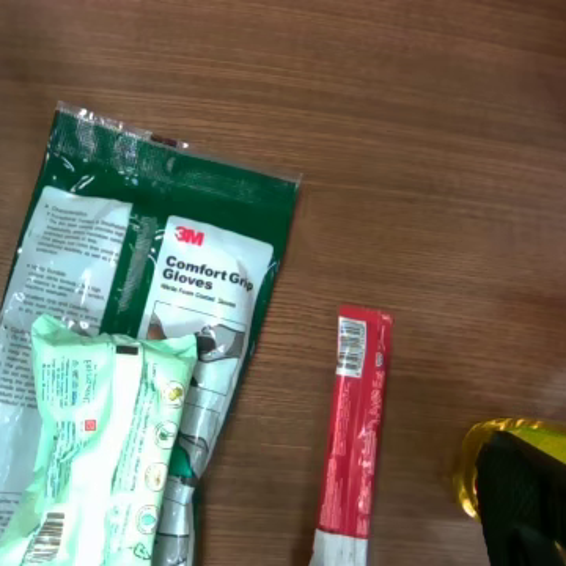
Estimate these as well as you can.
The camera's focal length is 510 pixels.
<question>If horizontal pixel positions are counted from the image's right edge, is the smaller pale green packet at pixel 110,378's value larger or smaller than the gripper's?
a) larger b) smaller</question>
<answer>a</answer>
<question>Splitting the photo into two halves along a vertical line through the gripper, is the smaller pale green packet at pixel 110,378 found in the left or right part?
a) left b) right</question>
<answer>a</answer>
